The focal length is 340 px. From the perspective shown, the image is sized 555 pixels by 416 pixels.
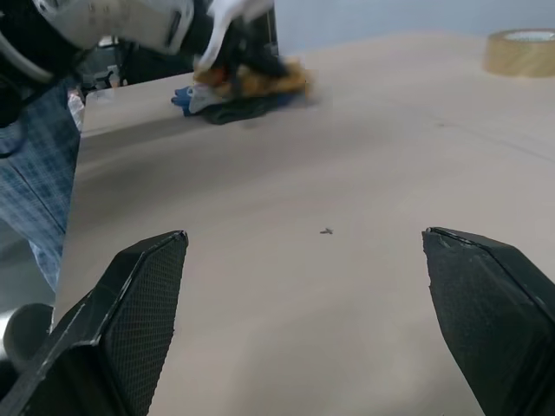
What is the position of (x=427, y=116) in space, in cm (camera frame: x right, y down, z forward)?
(16.9, -10.1, 37.2)

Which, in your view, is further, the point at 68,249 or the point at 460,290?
the point at 68,249

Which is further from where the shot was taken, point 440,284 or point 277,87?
point 277,87

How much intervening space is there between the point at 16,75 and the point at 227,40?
20.5cm

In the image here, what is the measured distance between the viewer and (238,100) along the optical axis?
0.443 m

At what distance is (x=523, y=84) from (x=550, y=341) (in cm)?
49.6

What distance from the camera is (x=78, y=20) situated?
0.975 ft

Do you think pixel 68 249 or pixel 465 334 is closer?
pixel 465 334

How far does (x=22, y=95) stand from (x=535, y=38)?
2.041 feet

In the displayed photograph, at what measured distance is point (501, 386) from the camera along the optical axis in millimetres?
65

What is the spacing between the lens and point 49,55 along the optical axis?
0.307 meters

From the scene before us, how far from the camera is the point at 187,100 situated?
0.465 metres

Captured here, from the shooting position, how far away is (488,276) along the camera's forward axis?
0.069 meters

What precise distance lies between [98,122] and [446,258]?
1.989ft

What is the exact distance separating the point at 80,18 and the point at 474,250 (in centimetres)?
35.7

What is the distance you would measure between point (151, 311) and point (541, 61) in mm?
555

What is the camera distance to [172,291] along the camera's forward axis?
8.9 cm

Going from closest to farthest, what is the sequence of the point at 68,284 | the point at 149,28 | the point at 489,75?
1. the point at 68,284
2. the point at 149,28
3. the point at 489,75

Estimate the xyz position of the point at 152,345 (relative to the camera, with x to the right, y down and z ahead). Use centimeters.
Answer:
(-2.7, 3.0, 7.4)

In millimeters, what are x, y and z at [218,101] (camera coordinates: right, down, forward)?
(-72, -139, 446)

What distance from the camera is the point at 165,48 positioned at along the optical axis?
35.2cm

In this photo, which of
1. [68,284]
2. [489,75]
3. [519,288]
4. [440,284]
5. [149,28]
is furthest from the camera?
[489,75]

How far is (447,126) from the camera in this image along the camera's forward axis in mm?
348
